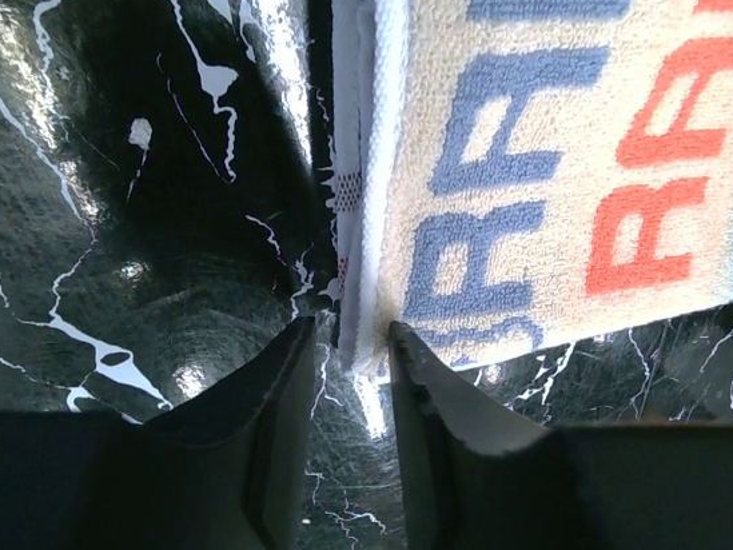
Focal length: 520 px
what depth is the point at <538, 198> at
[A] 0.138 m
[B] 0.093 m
[A]
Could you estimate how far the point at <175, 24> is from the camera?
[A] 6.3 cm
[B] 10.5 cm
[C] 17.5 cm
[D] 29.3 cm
[B]
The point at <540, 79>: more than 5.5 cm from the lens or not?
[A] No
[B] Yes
[B]
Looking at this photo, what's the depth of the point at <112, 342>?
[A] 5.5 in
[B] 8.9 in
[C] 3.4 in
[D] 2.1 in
[A]
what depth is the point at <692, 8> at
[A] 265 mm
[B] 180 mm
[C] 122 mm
[C]
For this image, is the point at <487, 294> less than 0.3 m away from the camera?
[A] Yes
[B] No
[A]
